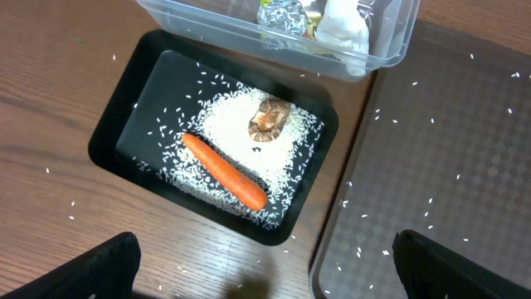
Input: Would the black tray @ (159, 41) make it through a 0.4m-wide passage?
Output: yep
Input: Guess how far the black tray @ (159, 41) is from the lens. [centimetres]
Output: ~36cm
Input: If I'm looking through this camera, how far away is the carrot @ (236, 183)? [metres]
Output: ~0.34m
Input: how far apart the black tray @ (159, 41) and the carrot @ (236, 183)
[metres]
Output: ~0.22m
